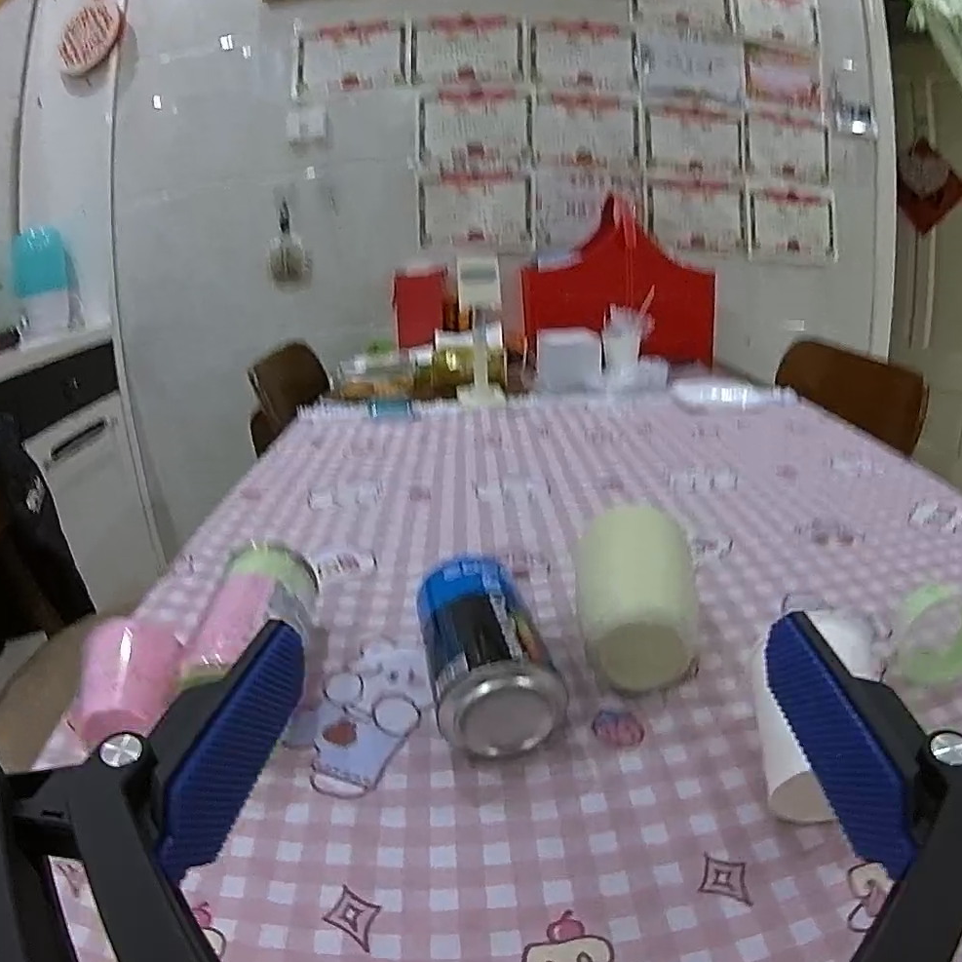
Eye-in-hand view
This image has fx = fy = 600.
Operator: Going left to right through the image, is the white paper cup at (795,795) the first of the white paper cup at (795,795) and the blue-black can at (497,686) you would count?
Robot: no
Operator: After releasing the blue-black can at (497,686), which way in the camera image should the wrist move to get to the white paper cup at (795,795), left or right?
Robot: right
